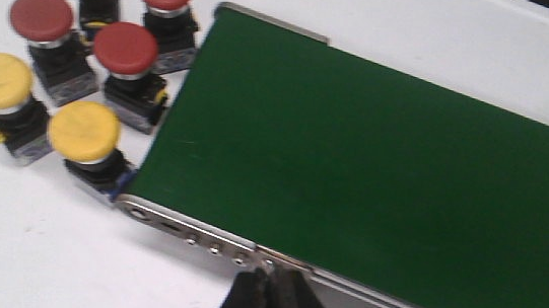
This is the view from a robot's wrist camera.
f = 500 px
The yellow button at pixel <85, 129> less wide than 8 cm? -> yep
